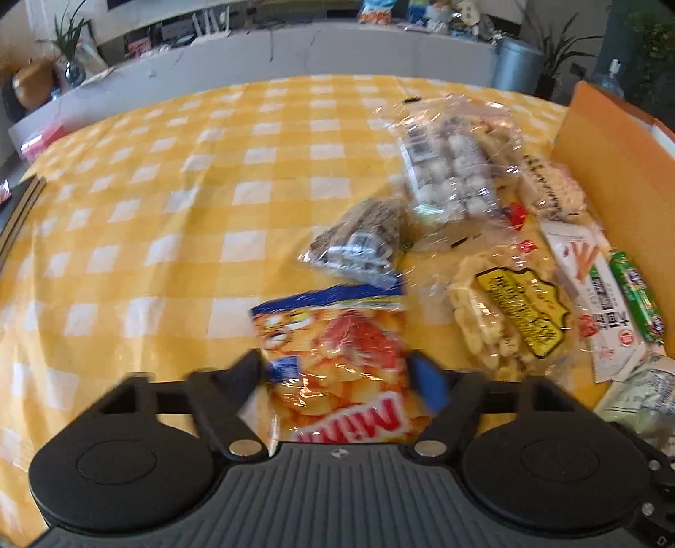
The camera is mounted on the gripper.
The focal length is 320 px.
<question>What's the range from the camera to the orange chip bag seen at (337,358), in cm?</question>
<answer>13.2 cm.</answer>
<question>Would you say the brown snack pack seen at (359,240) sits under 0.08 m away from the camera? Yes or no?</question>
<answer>No.</answer>
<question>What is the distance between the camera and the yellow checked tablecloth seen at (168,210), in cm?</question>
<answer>23.2 cm.</answer>
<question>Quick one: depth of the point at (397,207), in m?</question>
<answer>0.193 m.</answer>
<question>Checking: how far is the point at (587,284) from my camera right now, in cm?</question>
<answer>18.3 cm.</answer>
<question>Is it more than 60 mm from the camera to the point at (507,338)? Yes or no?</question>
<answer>Yes.</answer>
